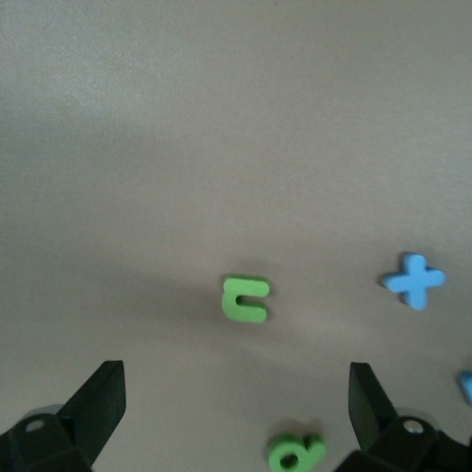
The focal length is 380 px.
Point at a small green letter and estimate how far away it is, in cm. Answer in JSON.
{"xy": [291, 452], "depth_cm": 22.0}
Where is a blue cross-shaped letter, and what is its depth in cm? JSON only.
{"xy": [411, 282], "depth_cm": 20.0}
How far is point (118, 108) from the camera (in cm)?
19.0
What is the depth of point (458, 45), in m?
0.18
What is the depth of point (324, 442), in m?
0.22
